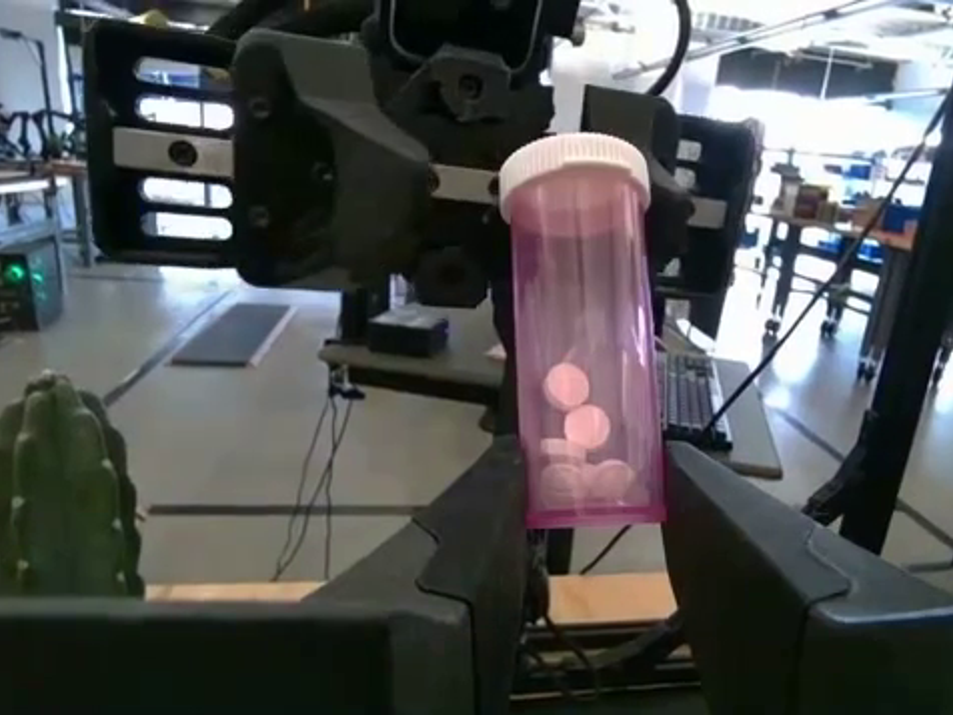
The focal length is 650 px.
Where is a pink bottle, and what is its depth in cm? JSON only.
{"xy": [575, 177], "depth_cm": 10.9}
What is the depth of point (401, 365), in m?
1.098
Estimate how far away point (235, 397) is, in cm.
334.5
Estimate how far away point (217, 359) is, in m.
3.782
